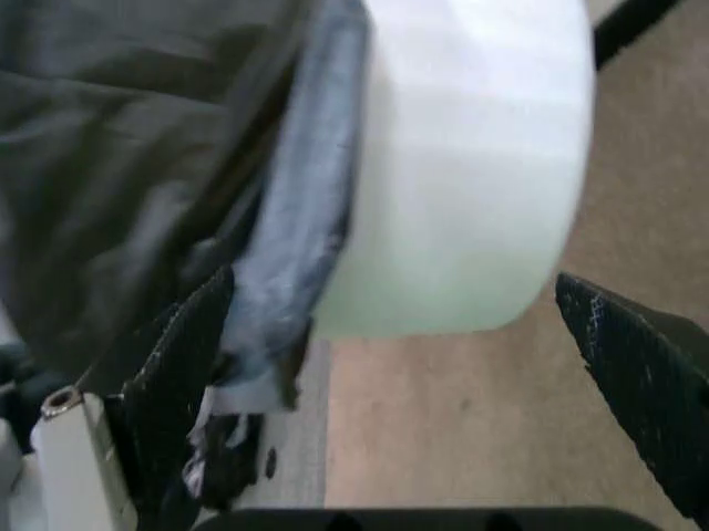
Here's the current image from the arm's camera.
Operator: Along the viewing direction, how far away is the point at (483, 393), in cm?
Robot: 53.0 cm
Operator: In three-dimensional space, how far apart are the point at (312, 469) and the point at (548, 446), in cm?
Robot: 52.9 cm
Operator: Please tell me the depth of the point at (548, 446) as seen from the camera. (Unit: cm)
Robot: 43.7 cm
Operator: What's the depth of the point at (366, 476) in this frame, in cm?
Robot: 67.3 cm
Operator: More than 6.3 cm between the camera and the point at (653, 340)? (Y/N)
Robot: Y
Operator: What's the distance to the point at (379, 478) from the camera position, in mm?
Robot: 646 mm
